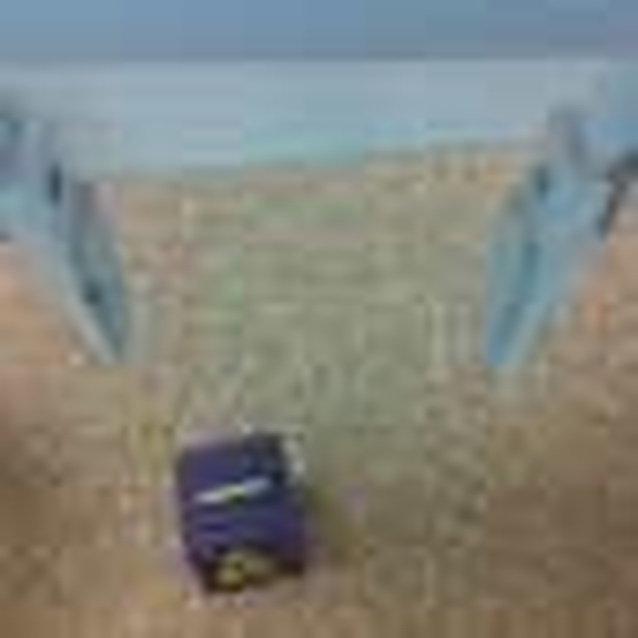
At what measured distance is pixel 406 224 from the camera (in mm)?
353

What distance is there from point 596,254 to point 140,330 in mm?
191

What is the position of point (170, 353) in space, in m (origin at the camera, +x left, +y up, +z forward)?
(0.063, -0.013, 0.321)

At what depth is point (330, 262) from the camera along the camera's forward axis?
13.49 inches

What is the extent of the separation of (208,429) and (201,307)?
0.059m

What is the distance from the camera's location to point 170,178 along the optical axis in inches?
15.11

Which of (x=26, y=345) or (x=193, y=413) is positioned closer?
(x=193, y=413)

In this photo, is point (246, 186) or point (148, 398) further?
point (246, 186)

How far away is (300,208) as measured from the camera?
14.33 inches

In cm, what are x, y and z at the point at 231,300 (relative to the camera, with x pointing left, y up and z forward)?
(4.0, 0.8, 33.5)

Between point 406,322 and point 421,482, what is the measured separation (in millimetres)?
70

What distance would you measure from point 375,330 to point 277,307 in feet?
0.140

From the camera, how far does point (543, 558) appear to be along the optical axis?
25.7cm

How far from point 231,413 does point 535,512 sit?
114 mm

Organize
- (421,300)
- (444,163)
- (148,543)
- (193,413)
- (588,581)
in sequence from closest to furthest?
1. (588,581)
2. (148,543)
3. (193,413)
4. (421,300)
5. (444,163)

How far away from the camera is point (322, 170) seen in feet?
1.238

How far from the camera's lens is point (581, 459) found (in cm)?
27.7

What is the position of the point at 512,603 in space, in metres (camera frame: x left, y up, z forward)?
(-0.057, -0.088, 0.249)

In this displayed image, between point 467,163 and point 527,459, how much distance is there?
0.504 ft

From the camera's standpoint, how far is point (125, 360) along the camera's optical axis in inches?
12.62

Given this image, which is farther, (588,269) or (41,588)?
(588,269)

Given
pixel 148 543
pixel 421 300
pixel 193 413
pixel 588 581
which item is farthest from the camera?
pixel 421 300

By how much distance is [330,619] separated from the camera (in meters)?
0.252
